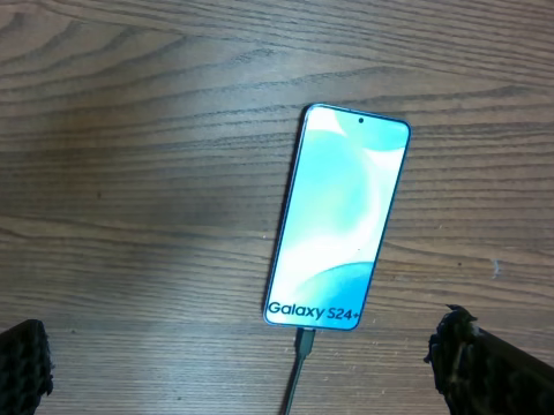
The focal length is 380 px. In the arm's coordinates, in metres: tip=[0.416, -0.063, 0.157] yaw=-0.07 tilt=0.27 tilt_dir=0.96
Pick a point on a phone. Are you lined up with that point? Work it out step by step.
Phone: at (337, 219)
Where the gripper would land: (195, 205)
Error right in the image ≈ 0.097 m
Error up in the image ≈ -0.010 m
Image right, in the arm's axes = (cos(yaw), sin(yaw)) = (cos(-0.07), sin(-0.07)) = (0.998, -0.070)
Image up, in the arm's axes = (-sin(yaw), cos(yaw)) = (0.070, 0.998)
Move = error right * image right + error up * image up = 0.097 * (0.998, -0.070) + (-0.010) * (0.070, 0.998) = (0.096, -0.017) m
New position = tip + move = (0.416, -0.063) + (0.096, -0.017) = (0.512, -0.080) m
Length of the move = sqrt(0.096^2 + (-0.017)^2) = 0.097 m
Lined up (within 0.02 m)? 0.097 >= 0.02, so no
